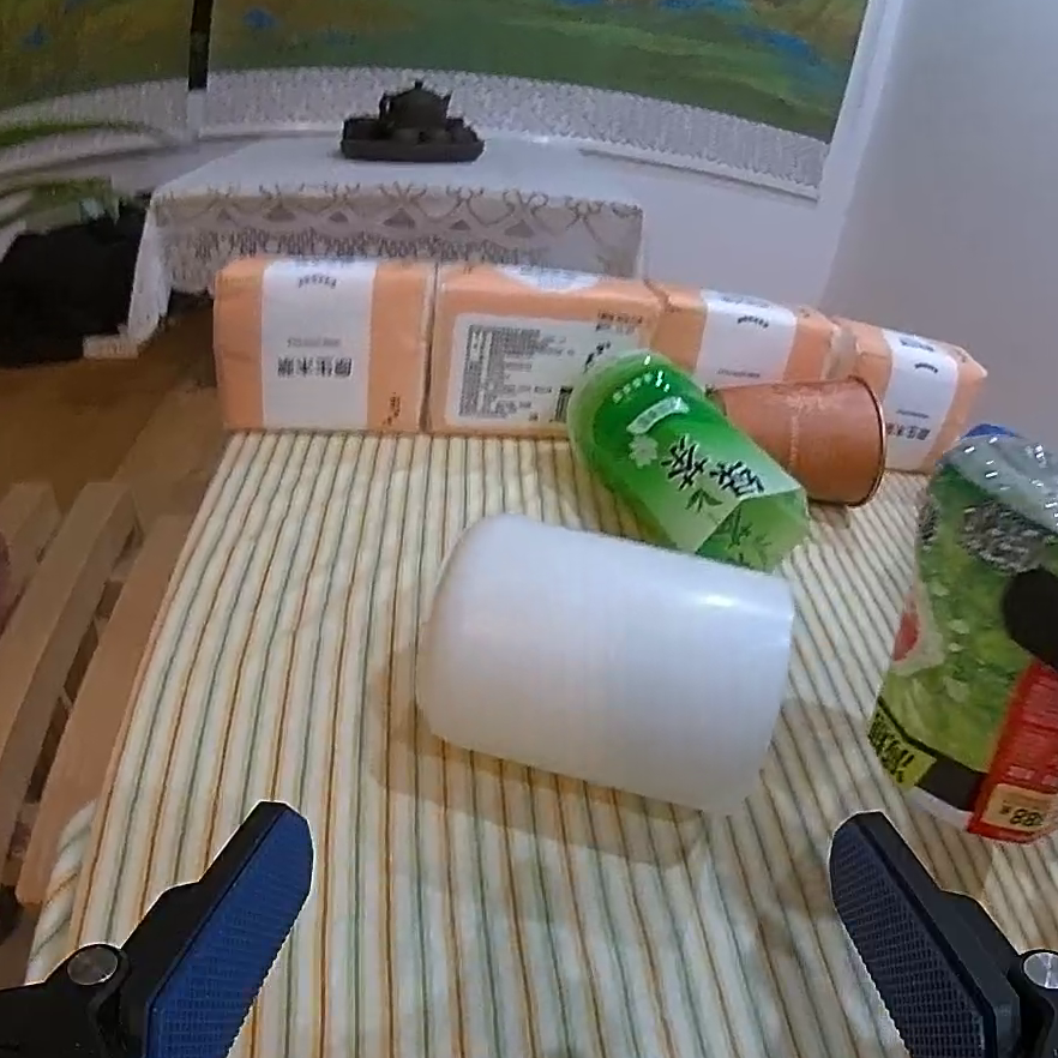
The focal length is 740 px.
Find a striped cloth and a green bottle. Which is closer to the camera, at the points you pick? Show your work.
Striped cloth: pixel (450, 941), depth: about 18.5 cm
Green bottle: pixel (690, 473), depth: about 29.3 cm
Comparison: 18.5 < 29.3
Closer to the camera: striped cloth
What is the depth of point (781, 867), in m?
0.218
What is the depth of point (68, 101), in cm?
109.0
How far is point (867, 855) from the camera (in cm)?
10.0
